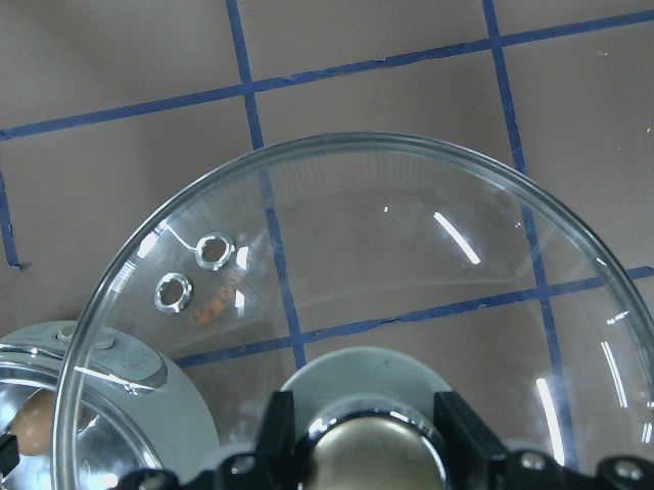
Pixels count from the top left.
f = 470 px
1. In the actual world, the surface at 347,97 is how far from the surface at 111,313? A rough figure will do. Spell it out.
Thirty centimetres.
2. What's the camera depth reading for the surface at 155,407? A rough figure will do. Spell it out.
Thirty-four centimetres.
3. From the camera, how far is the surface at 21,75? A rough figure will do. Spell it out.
Forty-three centimetres.
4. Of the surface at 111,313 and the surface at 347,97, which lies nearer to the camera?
The surface at 111,313.
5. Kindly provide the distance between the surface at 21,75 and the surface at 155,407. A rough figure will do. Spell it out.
Thirty-three centimetres.
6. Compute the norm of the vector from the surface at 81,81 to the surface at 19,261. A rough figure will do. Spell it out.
Eighteen centimetres.
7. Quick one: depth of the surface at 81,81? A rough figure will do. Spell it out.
Forty-three centimetres.
